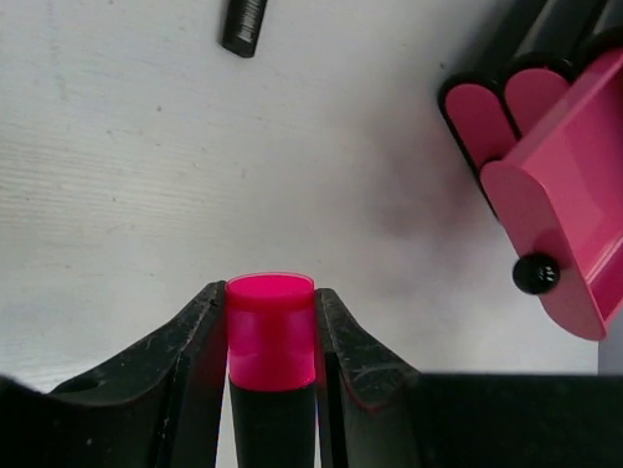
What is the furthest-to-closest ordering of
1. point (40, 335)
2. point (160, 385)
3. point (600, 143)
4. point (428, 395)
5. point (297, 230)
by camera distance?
1. point (600, 143)
2. point (297, 230)
3. point (40, 335)
4. point (160, 385)
5. point (428, 395)

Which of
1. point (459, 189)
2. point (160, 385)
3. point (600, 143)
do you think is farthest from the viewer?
point (459, 189)

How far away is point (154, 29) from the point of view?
285 millimetres

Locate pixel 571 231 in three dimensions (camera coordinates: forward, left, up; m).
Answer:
(0.384, -0.201, 0.002)

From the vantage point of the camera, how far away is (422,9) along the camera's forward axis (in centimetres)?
45.1

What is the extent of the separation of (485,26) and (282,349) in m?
0.481

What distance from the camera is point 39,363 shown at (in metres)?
0.242

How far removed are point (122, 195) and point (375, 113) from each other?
0.225 meters

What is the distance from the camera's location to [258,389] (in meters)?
0.144

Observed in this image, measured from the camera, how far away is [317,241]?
0.366m

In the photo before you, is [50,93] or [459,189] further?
[459,189]

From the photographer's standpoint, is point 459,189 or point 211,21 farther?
point 459,189

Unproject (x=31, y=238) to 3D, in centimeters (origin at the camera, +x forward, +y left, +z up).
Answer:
(24.1, 14.3, -0.2)

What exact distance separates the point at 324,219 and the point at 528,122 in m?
0.196

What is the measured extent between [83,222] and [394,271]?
25.7 centimetres

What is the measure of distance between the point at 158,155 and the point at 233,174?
0.053 metres

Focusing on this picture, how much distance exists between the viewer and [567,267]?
0.335 metres

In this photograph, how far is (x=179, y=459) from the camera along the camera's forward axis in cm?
7.4

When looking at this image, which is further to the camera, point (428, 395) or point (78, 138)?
point (78, 138)

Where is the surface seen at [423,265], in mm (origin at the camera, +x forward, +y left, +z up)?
(451, -102, -29)

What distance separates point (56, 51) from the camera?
250 mm

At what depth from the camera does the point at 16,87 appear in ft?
0.779

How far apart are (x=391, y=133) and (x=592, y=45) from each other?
15.5 cm
